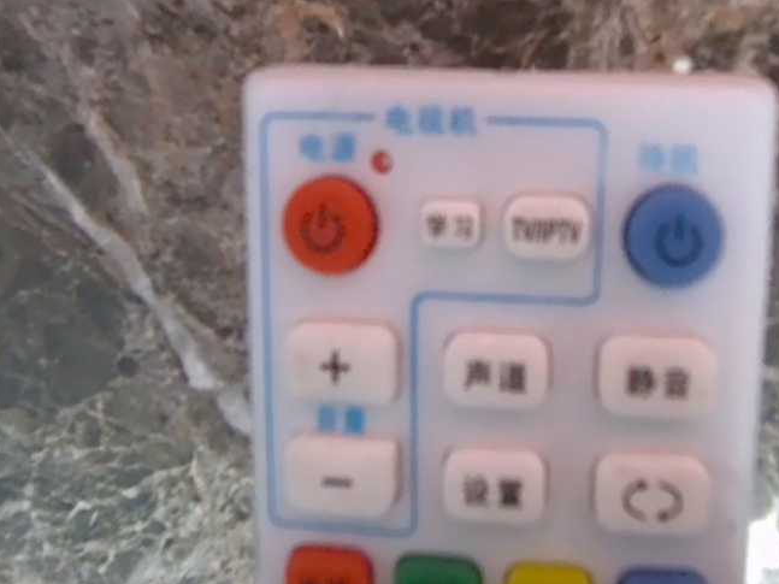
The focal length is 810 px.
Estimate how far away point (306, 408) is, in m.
0.076
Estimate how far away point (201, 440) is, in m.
0.131
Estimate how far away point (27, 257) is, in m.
0.130
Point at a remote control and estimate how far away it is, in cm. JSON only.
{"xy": [511, 237], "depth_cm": 7.3}
